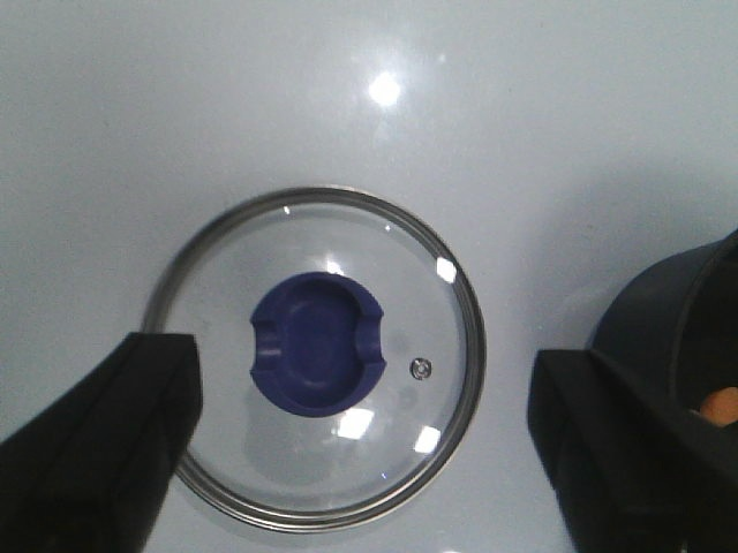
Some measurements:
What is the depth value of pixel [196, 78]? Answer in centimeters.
Somewhere near 32.6 cm.
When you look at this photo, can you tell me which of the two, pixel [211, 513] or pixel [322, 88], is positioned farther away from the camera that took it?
My answer is pixel [322, 88].
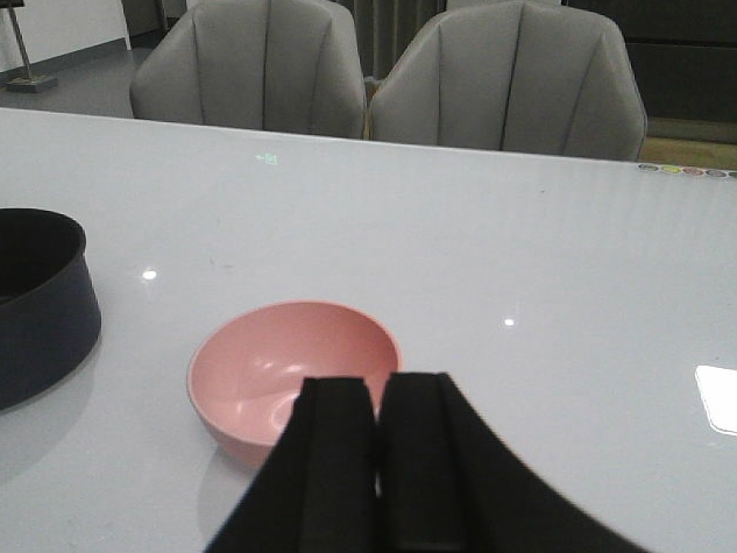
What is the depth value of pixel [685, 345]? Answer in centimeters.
Somewhere near 47.9 cm.
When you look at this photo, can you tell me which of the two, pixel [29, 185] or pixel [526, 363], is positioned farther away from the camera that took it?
My answer is pixel [29, 185].
